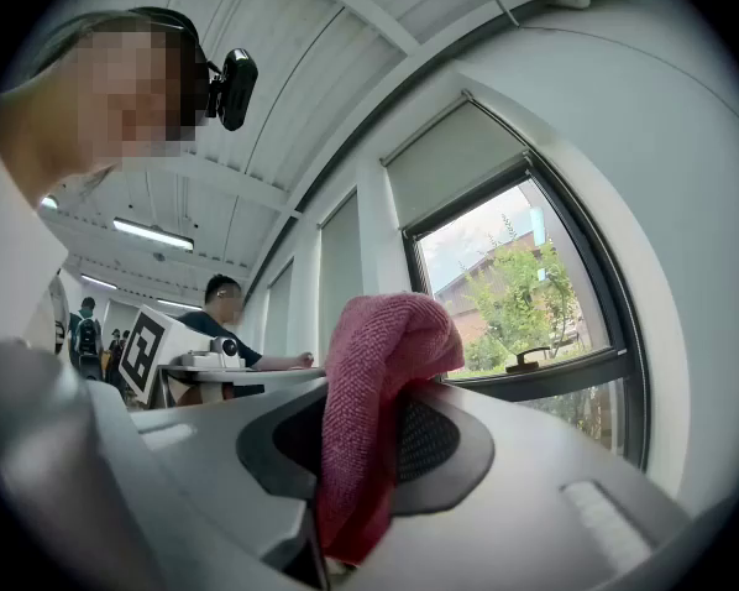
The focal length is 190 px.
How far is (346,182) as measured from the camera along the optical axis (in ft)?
4.506

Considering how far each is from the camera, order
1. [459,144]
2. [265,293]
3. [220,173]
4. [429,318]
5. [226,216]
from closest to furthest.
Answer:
1. [429,318]
2. [459,144]
3. [220,173]
4. [226,216]
5. [265,293]

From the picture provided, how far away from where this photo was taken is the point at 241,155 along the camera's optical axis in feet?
4.089

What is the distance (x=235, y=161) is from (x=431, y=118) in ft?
5.603

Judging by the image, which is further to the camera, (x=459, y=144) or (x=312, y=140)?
(x=312, y=140)

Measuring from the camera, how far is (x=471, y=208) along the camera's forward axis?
770 mm

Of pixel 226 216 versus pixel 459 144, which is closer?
pixel 459 144

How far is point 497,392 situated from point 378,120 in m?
1.728

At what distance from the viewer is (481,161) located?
66.4 cm

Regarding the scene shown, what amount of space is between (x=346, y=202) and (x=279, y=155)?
77.7cm

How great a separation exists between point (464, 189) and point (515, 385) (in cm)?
83.6

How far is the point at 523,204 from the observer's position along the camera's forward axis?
0.644m

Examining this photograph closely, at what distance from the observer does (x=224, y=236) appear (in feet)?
7.176

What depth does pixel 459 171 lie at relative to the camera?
2.469ft

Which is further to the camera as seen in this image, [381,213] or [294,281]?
[294,281]

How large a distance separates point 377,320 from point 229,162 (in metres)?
2.182

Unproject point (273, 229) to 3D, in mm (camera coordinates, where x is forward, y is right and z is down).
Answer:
(1971, -1118, -760)

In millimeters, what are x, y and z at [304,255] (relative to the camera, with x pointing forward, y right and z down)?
(1603, -582, -356)

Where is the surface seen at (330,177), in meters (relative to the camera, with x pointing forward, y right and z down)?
(1.436, -0.344, -1.020)

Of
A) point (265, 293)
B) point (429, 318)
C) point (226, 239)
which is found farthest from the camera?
point (265, 293)

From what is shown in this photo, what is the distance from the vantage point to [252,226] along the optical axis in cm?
212.7

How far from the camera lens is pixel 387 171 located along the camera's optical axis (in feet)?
3.899

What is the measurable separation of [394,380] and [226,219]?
274.9 centimetres
